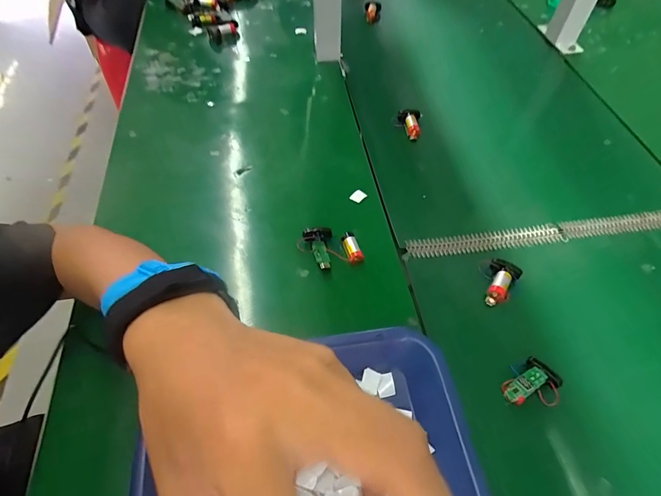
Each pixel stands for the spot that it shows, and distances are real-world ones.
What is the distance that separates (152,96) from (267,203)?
0.28m

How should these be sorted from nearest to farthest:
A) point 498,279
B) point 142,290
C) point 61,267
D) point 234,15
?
point 142,290 → point 61,267 → point 498,279 → point 234,15

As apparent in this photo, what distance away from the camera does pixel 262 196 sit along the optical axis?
0.49 metres

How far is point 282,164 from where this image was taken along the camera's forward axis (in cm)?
53.1

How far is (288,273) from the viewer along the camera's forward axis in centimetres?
42.4

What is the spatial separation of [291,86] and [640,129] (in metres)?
0.54

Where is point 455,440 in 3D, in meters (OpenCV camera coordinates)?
(0.101, 0.156, 0.314)

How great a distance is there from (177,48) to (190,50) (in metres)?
0.02

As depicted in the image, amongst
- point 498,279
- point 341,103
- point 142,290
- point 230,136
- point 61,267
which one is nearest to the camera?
point 142,290

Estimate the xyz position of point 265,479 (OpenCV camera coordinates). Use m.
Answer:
(-0.020, 0.071, 0.118)

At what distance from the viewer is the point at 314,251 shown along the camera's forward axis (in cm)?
42.7

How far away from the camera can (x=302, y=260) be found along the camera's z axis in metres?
0.43

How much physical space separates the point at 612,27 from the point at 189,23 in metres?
0.80

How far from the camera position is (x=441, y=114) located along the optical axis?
88.6 centimetres

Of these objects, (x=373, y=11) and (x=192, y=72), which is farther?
(x=373, y=11)

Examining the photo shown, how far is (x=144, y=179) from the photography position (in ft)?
1.74

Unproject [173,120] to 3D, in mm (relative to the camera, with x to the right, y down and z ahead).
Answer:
(-229, -186, 563)

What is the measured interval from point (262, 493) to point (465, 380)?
0.35 meters

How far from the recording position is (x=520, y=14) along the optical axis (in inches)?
30.99

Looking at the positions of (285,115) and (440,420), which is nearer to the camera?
(440,420)

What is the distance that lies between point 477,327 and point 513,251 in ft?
0.34

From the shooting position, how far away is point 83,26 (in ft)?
3.36

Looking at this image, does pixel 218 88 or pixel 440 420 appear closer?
pixel 440 420
